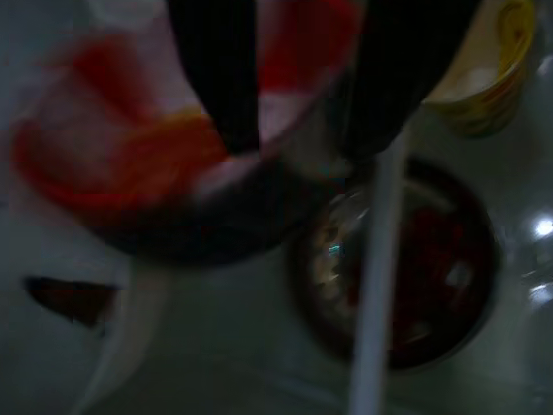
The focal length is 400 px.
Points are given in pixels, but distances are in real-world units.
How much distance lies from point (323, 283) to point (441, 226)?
12.8 centimetres

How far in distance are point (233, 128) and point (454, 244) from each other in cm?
32.1

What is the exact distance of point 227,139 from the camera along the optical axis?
9.4cm

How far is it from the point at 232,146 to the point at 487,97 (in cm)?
27.4

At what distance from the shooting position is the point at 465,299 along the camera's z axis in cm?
34.1

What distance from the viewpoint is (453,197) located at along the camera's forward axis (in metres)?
0.366

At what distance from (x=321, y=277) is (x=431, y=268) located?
4.32 inches

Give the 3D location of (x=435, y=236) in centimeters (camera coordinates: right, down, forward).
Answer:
(14.6, 2.7, 36.8)

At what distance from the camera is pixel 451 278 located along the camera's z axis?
0.352 meters

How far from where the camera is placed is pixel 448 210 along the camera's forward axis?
367 mm

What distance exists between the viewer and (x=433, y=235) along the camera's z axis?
0.369 m

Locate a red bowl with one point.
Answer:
(96, 140)

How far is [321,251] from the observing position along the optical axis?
42.3cm

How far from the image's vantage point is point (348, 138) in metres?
0.091

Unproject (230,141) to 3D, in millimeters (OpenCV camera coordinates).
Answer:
(-11, -16, 94)
